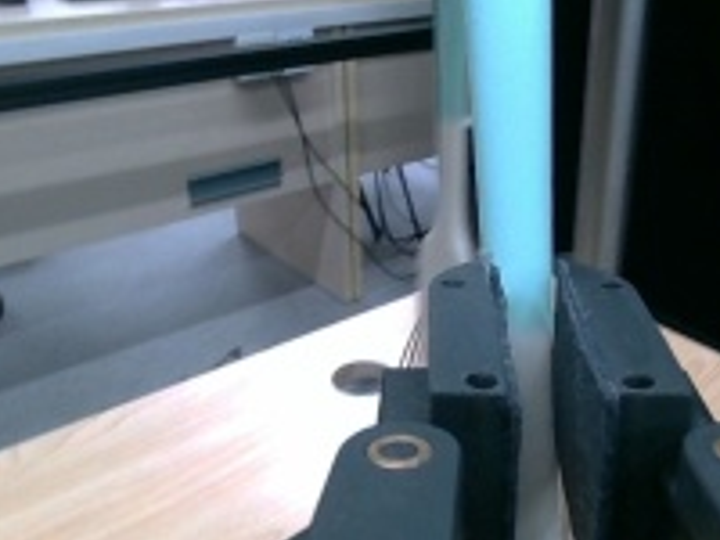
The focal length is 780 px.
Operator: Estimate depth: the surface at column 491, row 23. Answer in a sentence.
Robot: Seen from the camera, the surface at column 491, row 23 lies at a depth of 9.6 cm.
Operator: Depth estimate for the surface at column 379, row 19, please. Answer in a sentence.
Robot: Looking through the camera, the surface at column 379, row 19 is about 160.1 cm away.
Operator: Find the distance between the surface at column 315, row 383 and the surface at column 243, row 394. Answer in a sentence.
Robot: The actual distance between the surface at column 315, row 383 and the surface at column 243, row 394 is close to 5.5 cm.
